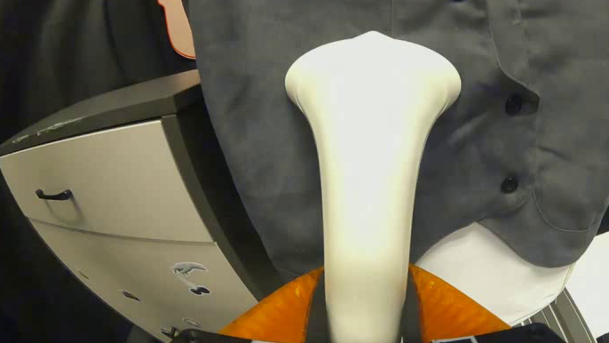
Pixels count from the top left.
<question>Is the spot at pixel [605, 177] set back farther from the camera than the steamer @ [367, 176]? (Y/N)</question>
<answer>Y</answer>
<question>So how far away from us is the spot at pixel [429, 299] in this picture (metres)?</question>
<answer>0.101 m</answer>
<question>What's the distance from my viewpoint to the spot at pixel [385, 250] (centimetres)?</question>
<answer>11.7 cm</answer>
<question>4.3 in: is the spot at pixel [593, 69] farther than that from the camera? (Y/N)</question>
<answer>Y</answer>
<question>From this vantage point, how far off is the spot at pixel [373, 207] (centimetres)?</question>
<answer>12.3 cm</answer>
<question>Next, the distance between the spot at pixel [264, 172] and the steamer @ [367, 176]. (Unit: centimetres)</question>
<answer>13.3 cm</answer>
